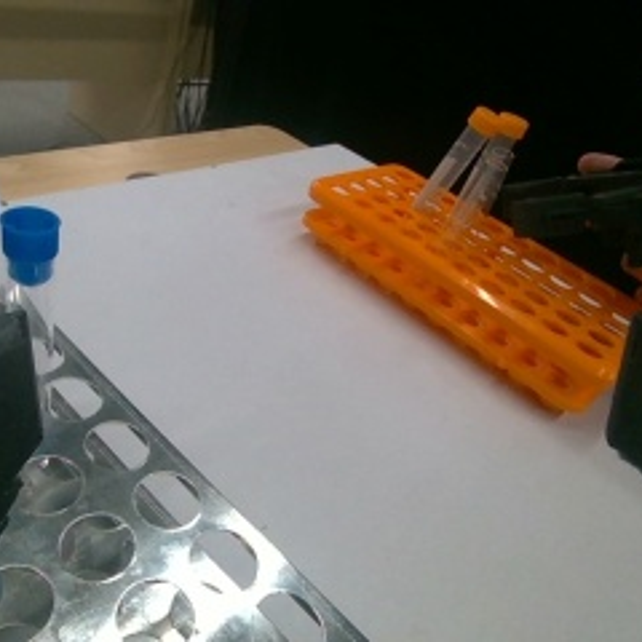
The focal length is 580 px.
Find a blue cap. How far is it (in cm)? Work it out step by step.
Position in the image: (30, 223)
Opposite edges: (4, 246), (57, 246)
Span in the image = 57 - 4 = 53 px
True span: about 1.4 cm
Depth = focal length * true span / span in the image = 580 * 1.4 / 53 = 15.3 cm
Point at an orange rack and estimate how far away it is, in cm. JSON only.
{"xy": [539, 316], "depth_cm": 35.9}
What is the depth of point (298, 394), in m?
0.321
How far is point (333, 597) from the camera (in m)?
0.232
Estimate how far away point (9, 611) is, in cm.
13.0
